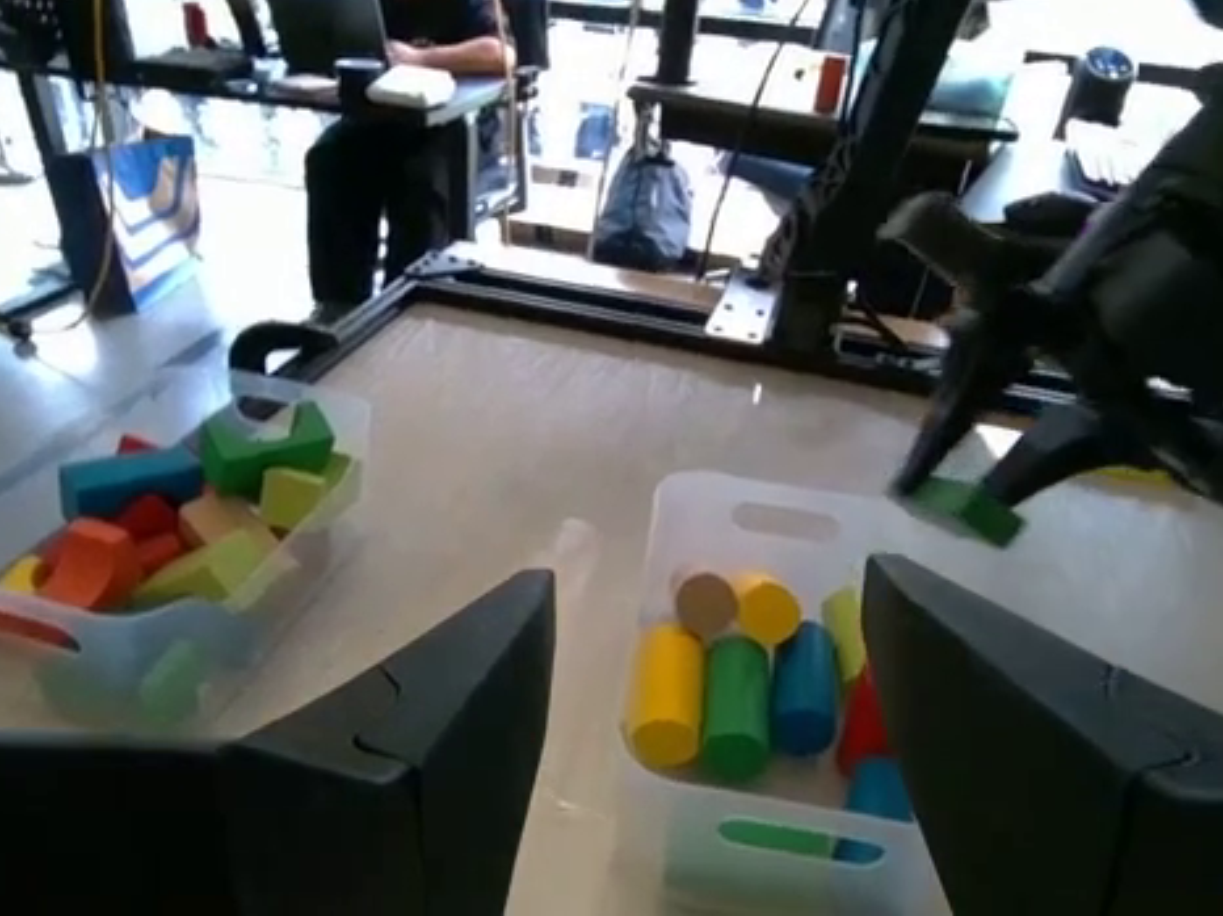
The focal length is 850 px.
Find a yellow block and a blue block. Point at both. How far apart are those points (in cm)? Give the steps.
Yellow block: at (665, 688), depth ≈ 37.9 cm
Blue block: at (106, 481), depth ≈ 41.2 cm
Offset across the image ≈ 28.5 cm
Depth offset = 41.2 - 37.9 = 3.3 cm
Straight-line distance = √(offset across the image² + depth offset²) = √(28.5² + 3.3²) = 28.7 cm
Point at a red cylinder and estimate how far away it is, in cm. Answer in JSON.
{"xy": [864, 744], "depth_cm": 36.3}
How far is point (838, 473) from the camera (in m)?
0.611
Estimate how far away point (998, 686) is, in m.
0.073
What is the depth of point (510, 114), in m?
2.572
